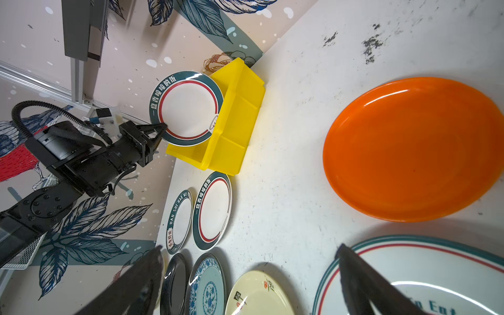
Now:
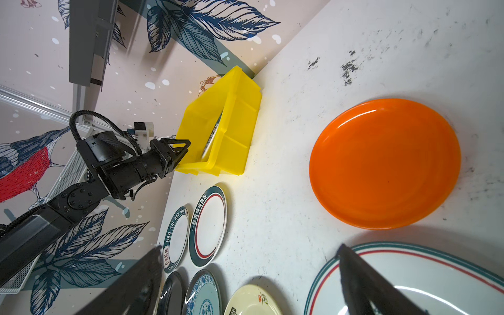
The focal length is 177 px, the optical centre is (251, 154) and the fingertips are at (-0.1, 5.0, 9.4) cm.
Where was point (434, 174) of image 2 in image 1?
[472, 163]
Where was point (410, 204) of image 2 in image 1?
[440, 195]
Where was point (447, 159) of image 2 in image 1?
[491, 147]
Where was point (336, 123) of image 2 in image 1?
[356, 105]
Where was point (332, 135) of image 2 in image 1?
[351, 117]
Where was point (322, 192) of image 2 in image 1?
[337, 179]
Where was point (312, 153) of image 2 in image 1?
[327, 138]
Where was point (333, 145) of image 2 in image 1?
[352, 128]
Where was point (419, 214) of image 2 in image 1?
[451, 208]
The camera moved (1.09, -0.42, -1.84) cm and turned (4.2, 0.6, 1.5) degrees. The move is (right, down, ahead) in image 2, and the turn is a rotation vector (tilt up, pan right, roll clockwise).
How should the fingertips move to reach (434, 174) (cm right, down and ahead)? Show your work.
Same point in image 1: (472, 163)
Lens distortion: small
With the camera's turn undone = (472, 163) rotated by (-4.2, -0.6, -1.5) degrees = (469, 170)
Disparity in x = 469 - 434 = 35 px
Pixels from centre = 469 - 251 = 218 px
Depth = (focal length × move right - pixels from centre × move ahead) / disparity = (177 × 1.09 - 218 × (-1.84)) / 35 = (192.93 - (-401.12)) / 35 = 594.05 / 35 = 17.0 cm
Right of the camera ≈ 17.7 cm
Down from the camera ≈ 1.7 cm
From the fingertips = (right, down, depth) - fingertips = (17.7, 1.7, 17.0) - (-0.1, 5.0, 9.4) = (17.8, -3.3, 7.6) cm
Between the fingers? no
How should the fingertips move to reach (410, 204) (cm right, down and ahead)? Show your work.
Same point in image 1: (440, 195)
Lens distortion: small
With the camera's turn undone = (440, 195) rotated by (-4.2, -0.6, -1.5) degrees = (441, 203)
Disparity in x = 441 - 410 = 31 px
Pixels from centre = 441 - 251 = 190 px
Depth = (focal length × move right - pixels from centre × move ahead) / disparity = (177 × 1.09 - 190 × (-1.84)) / 31 = (192.93 - (-349.6)) / 31 = 542.53 / 31 = 17.5 cm
Right of the camera ≈ 15.8 cm
Down from the camera ≈ 4.6 cm
From the fingertips = (right, down, depth) - fingertips = (15.8, 4.6, 17.5) - (-0.1, 5.0, 9.4) = (15.9, -0.4, 8.1) cm
Between the fingers? no
